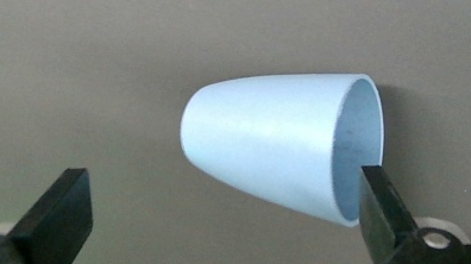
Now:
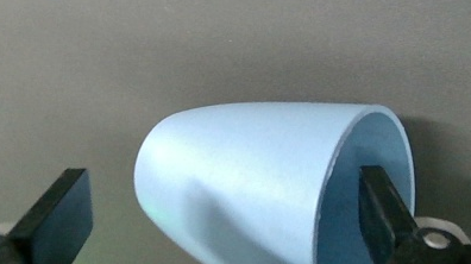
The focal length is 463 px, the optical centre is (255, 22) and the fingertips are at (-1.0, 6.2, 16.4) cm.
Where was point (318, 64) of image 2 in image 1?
[318, 46]
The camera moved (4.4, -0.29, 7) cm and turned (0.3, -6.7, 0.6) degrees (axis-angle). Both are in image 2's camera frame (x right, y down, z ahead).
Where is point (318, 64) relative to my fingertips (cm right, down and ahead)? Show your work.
Match in image 1: (318, 46)
Lens distortion: small
Without the rotation = (318, 46) rotated by (-0.3, 6.7, -0.6) degrees = (375, 48)
Disparity in x = 375 − 318 = 57 px
Pixels from centre = 375 − 255 = 120 px
Depth = (focal length × move right − pixels from centre × move ahead) ÷ disparity = (463 × 4.4 − 120 × 7) ÷ 57 = (2037.2 − 840) ÷ 57 = 1197.2 ÷ 57 = 21.0 cm
Right of the camera = (x − centre x) × depth ÷ focal length = (318 − 255) × 21.0 ÷ 463 = 2.9 cm
Down from the camera = (y − centre y) × depth ÷ focal length = (64 − 22) × 21.0 ÷ 463 = 1.9 cm
Offset = (right, down, depth) − fingertips = (2.9, 1.9, 21.0) − (-1.0, 6.2, 16.4) = (3.9, -4.3, 4.6) cm
Would the fingertips close on that exact spot? no
